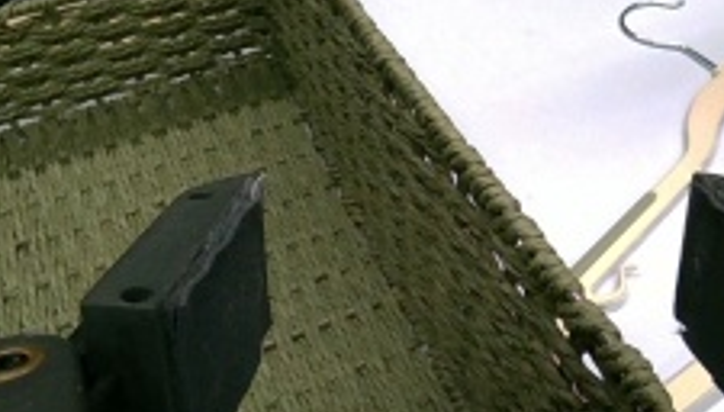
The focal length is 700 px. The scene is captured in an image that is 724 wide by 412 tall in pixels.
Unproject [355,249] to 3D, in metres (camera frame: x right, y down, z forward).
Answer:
(-0.002, 0.020, 0.317)

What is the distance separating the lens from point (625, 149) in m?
0.342

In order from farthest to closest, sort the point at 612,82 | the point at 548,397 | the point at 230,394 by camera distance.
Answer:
1. the point at 612,82
2. the point at 548,397
3. the point at 230,394

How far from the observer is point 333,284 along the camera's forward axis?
305mm

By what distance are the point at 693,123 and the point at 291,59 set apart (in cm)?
21.0

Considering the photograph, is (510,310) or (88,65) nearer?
(510,310)

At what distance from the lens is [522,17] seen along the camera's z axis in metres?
0.429

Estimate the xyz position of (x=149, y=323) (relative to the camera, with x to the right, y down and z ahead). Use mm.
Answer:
(-22, 12, 74)

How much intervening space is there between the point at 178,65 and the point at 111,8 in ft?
0.150

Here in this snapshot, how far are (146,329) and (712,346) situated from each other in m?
0.075

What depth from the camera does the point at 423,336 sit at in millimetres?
279

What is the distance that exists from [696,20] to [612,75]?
81mm

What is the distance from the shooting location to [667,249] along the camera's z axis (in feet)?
0.971

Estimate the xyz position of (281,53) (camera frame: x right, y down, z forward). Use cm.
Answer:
(-4.2, -8.2, 38.6)

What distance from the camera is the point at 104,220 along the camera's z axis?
0.342m

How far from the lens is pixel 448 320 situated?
241 millimetres

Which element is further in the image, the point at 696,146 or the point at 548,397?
the point at 696,146

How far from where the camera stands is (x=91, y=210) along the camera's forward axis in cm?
34.7

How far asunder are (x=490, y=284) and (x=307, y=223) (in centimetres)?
15.2

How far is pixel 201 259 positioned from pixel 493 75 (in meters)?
0.330

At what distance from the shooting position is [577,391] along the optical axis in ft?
0.530

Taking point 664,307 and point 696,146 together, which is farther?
point 696,146

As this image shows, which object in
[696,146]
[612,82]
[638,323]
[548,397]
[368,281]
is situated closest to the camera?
[548,397]
